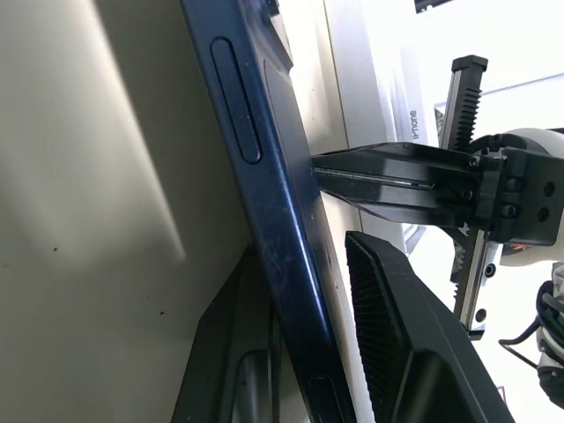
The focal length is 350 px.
- camera depth of pixel (53,242) (cm): 6.4
- pixel (533,152) distance from viewpoint (cm): 13.2
- distance pixel (53,242) to pixel (345,88) (cm): 20.4
- closer one (pixel (345,88), pixel (39,244)): pixel (39,244)
- pixel (319,381) depth estimate (cm): 6.8
- distance between pixel (39,244) and pixel (319,381) (cm): 5.9
- pixel (533,152)–pixel (475,215) distance (cm): 3.1
